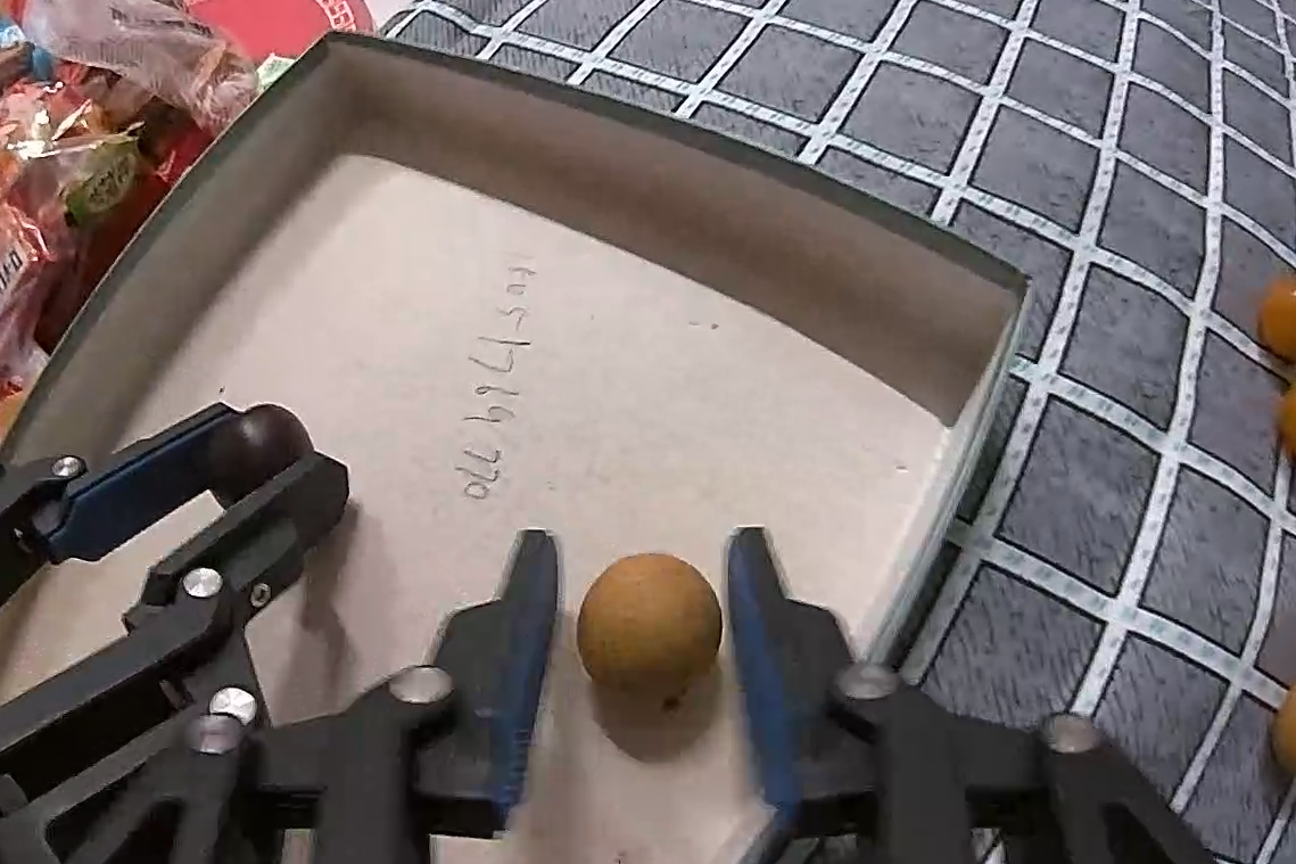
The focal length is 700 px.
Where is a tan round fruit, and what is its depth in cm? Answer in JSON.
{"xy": [652, 619], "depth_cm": 10.0}
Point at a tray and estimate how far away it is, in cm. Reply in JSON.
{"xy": [684, 336], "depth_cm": 15.7}
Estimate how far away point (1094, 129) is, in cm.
17.0
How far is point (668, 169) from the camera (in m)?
0.155
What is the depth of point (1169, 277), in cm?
14.6
